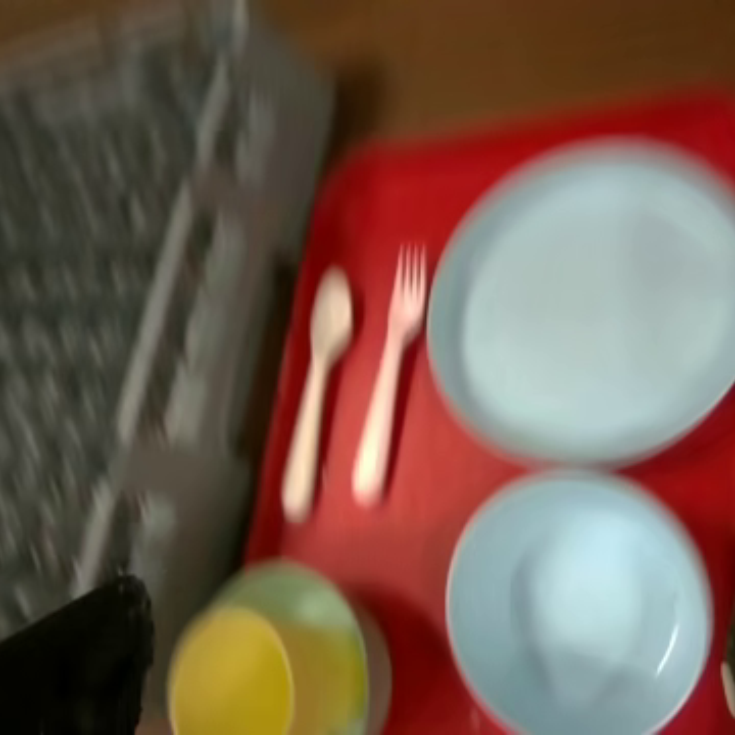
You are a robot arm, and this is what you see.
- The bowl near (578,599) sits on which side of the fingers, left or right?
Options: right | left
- right
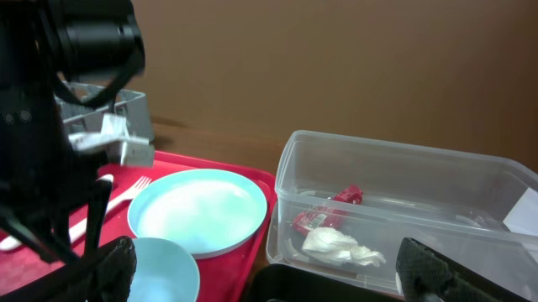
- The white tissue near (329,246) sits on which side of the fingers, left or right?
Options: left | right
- right
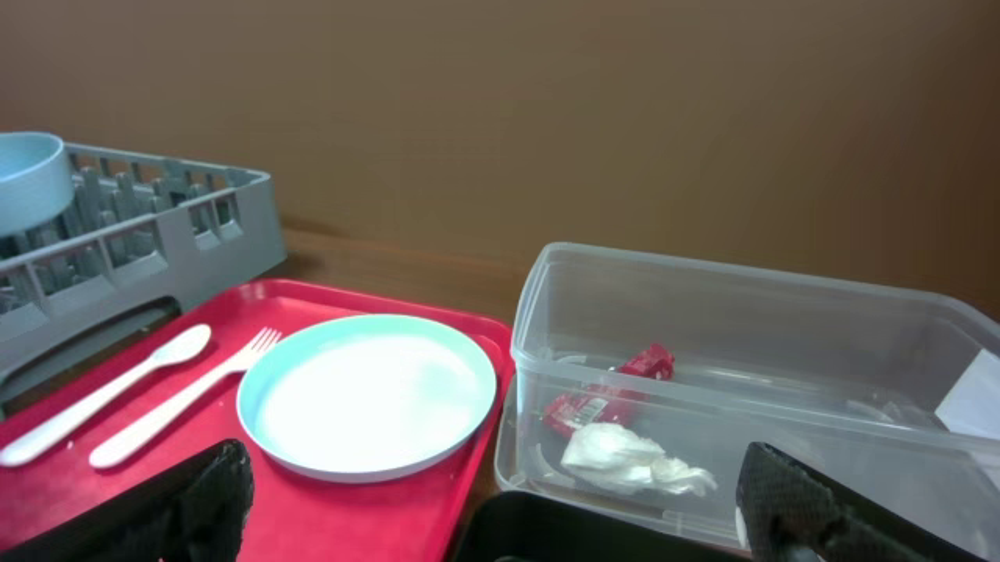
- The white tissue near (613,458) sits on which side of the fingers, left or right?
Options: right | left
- right
